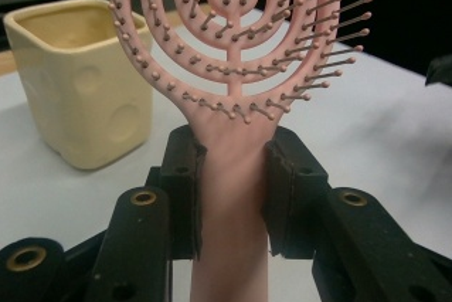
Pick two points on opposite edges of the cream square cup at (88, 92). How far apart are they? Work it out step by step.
Physical span ≈ 13.0 cm
Opposite edges: (58, 2), (111, 161)
Span in the image = sqrt((111 - 58)^2 + (161 - 2)^2) = 168 px
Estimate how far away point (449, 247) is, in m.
0.239
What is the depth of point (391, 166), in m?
0.301
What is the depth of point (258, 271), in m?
0.089
